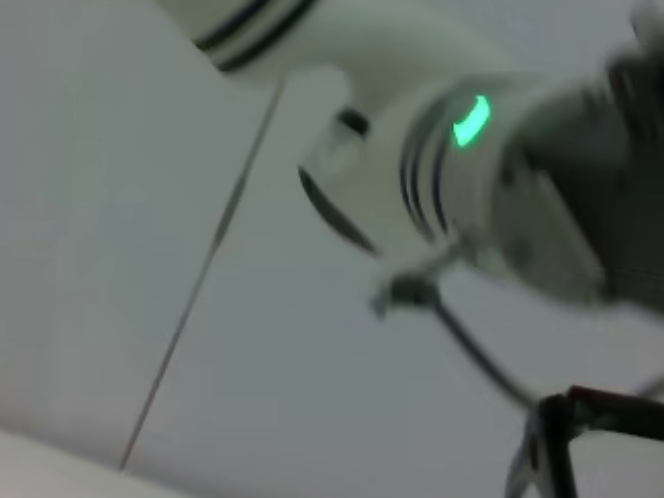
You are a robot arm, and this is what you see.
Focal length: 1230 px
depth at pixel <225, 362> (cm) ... 80.0
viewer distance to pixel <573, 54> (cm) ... 77.1
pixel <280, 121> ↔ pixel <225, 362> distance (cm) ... 16.2
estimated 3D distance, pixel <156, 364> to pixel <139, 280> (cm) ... 5.7
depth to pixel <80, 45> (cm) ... 72.7
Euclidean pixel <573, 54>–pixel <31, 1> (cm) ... 33.2
